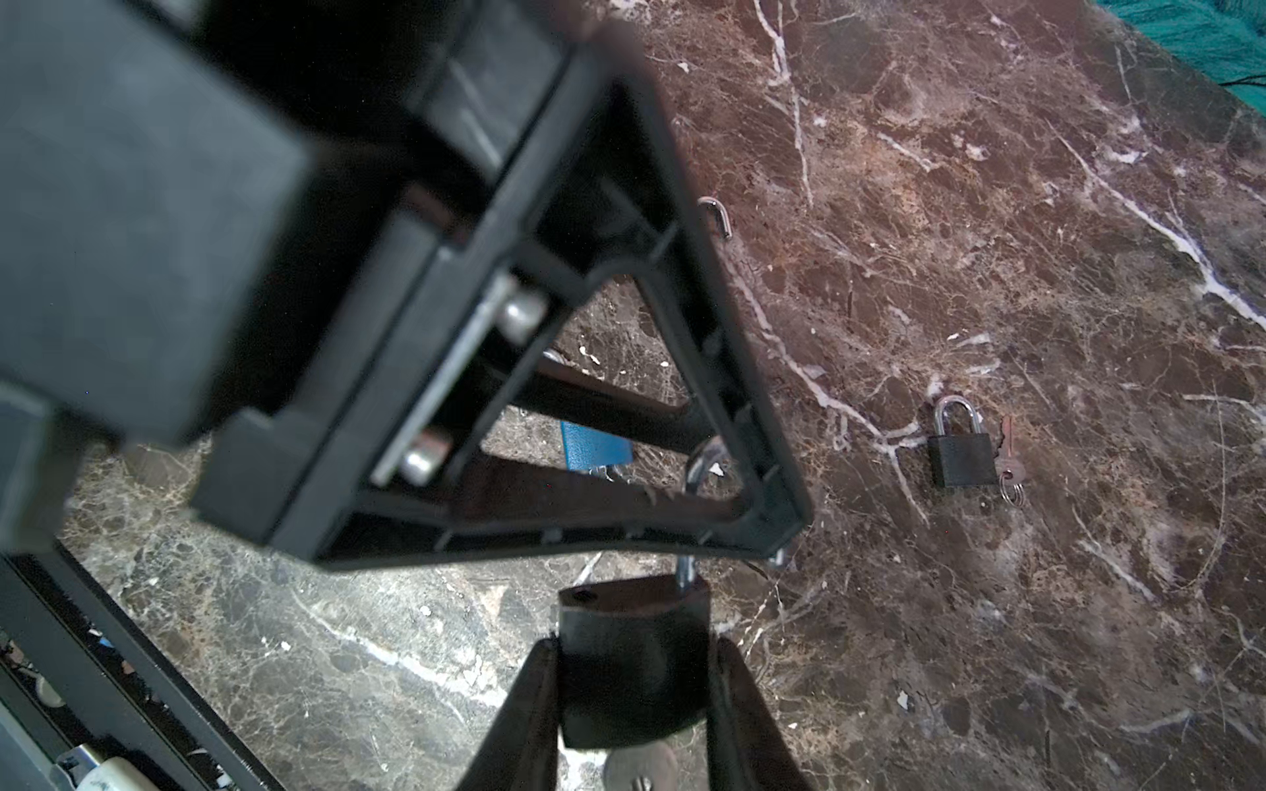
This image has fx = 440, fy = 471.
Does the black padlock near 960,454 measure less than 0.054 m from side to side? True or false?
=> True
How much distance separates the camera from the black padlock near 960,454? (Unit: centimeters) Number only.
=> 25.3
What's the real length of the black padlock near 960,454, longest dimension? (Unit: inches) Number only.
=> 2.1
